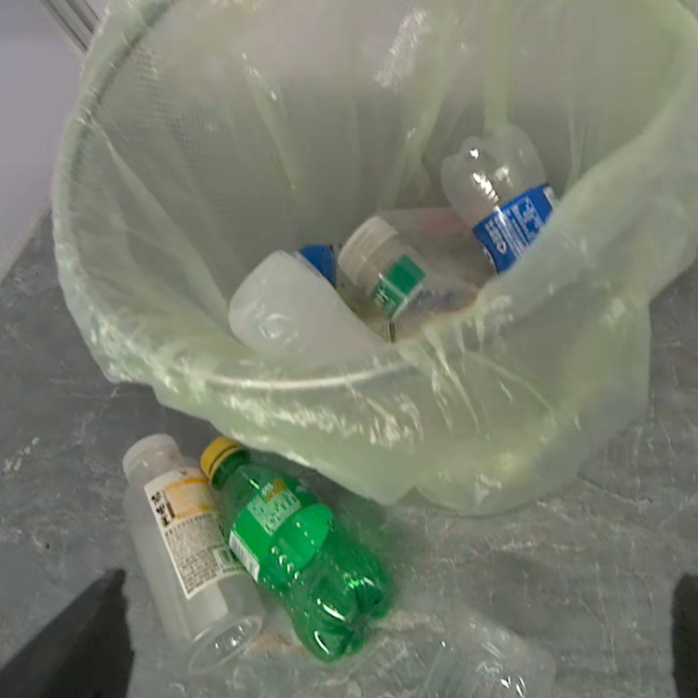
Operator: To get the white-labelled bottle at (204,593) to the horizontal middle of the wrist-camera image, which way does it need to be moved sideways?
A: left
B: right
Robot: B
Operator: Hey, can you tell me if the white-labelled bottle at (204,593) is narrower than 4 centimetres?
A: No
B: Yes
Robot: A
